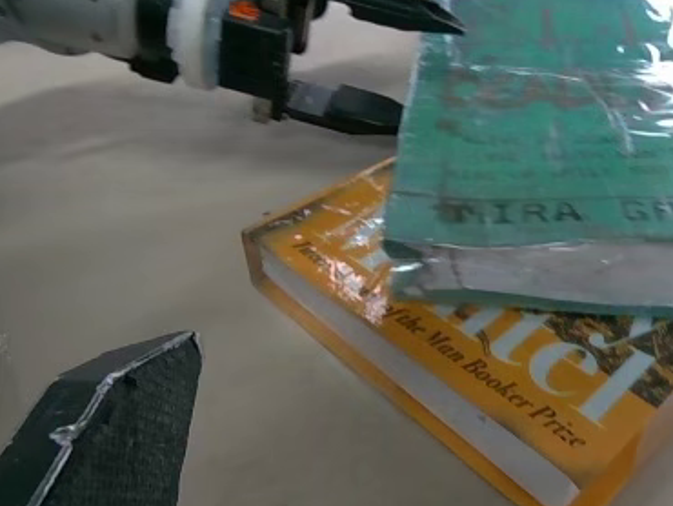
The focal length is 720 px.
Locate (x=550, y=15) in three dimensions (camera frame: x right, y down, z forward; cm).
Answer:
(10.2, -11.3, 33.5)

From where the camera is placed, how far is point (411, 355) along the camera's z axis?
0.701 ft

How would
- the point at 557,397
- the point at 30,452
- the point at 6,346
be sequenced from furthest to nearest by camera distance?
the point at 6,346
the point at 557,397
the point at 30,452

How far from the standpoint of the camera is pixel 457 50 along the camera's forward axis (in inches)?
12.33

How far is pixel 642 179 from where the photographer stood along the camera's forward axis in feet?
0.748

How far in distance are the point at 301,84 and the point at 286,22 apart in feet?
0.191

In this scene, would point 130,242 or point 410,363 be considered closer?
point 410,363

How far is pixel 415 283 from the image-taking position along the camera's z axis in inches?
8.77

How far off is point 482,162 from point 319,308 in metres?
0.075

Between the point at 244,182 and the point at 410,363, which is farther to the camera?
the point at 244,182

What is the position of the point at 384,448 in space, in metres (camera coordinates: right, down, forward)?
(0.015, 0.061, 0.222)

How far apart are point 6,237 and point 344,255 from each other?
0.160 meters

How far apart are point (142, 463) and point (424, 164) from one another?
181 millimetres

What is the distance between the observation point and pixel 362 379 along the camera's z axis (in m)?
0.244

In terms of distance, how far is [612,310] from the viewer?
21.7cm

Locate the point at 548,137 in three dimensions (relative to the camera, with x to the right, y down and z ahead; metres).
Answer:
(0.076, -0.041, 0.253)

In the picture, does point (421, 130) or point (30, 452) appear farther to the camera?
point (421, 130)

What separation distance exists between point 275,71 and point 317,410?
6.20 inches

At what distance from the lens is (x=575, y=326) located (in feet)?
0.710

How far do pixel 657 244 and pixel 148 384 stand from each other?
0.168 m

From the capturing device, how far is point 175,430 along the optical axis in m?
0.092

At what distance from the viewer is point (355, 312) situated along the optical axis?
0.229m

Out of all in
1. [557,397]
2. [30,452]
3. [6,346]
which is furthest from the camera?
[6,346]
